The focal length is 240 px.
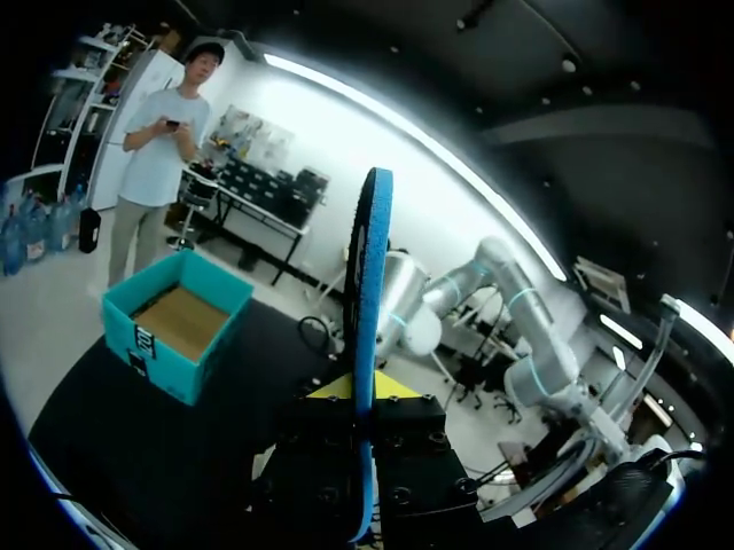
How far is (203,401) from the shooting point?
0.419 m

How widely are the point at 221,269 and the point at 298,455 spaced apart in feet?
2.511

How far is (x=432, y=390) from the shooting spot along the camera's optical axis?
2.683 metres

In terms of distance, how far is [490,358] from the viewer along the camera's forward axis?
339.1cm

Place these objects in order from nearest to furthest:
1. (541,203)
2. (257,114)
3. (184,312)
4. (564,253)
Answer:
1. (184,312)
2. (257,114)
3. (541,203)
4. (564,253)

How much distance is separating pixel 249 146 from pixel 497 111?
3.109 metres

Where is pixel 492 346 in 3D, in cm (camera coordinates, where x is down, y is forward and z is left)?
(107.2, 349.4, -204.8)

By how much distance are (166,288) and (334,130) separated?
2.897 meters

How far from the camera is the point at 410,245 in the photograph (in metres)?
3.321

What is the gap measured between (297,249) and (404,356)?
2.016 meters

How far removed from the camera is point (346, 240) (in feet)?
10.421

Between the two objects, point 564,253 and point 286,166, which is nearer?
point 286,166

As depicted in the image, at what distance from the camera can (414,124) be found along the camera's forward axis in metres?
2.325

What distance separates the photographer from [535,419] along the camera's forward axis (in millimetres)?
3421

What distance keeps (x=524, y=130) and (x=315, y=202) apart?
2433 mm

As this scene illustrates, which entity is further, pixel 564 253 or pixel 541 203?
pixel 564 253

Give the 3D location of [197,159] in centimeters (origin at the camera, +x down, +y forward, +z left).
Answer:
(-168.2, 242.9, 234.8)

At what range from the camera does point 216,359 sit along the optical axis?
510mm

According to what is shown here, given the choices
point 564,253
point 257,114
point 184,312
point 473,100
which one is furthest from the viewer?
point 564,253

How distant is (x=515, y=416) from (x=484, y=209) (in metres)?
3.556

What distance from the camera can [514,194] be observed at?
2917 mm

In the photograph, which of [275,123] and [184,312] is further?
[275,123]

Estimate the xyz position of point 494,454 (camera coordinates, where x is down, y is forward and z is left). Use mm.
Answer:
(2004, 1978, -1473)
